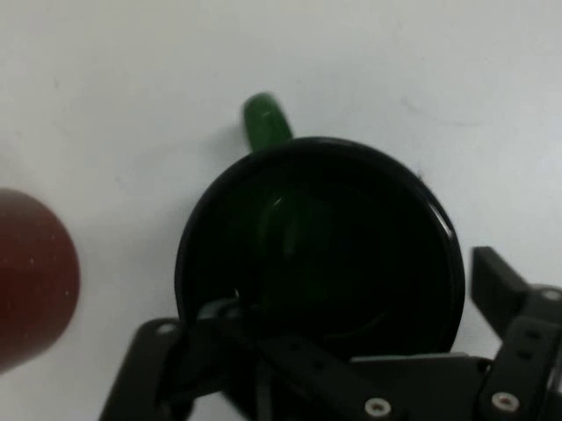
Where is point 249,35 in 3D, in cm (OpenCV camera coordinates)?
(-1.5, -8.2, 25.1)

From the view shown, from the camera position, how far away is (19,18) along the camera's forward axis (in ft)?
0.859

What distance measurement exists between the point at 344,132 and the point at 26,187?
15.7 cm

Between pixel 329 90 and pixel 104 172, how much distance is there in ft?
0.376

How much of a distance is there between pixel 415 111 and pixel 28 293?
0.183 meters

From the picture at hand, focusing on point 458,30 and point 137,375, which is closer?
point 137,375

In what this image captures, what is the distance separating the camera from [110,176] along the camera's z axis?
25.8cm

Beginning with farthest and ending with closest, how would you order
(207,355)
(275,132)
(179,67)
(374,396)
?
(179,67) → (275,132) → (207,355) → (374,396)

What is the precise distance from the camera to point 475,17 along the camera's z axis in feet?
0.785

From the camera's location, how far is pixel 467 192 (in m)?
0.242

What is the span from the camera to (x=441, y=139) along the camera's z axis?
0.794 feet

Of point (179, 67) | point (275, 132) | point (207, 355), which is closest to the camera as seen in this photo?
point (207, 355)

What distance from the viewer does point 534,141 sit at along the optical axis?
237 mm

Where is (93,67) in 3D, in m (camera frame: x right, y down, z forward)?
(-0.091, -0.068, 0.258)

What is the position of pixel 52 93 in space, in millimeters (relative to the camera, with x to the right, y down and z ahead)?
(-111, -57, 261)

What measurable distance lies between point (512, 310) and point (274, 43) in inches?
6.32

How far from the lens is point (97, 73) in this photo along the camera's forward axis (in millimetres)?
258

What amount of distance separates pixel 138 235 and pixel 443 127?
0.497ft

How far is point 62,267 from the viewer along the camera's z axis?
9.56 inches

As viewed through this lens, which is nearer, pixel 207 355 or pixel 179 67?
pixel 207 355

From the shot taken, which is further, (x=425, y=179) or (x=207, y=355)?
(x=425, y=179)

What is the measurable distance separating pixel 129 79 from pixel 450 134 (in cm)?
15.3

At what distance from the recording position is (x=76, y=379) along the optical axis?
0.262 meters
